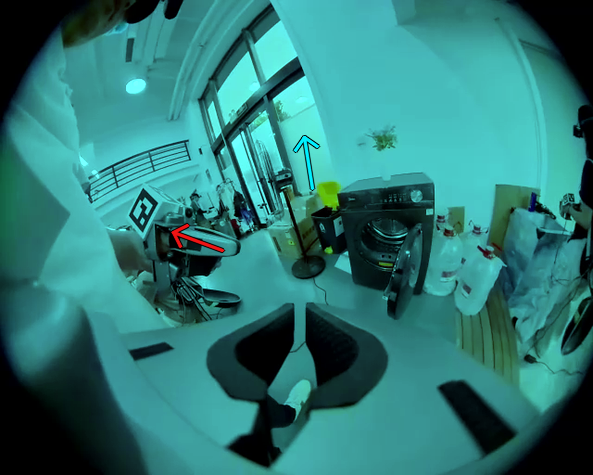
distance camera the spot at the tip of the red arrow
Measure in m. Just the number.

0.17

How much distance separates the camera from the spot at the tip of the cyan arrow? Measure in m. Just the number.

1.87

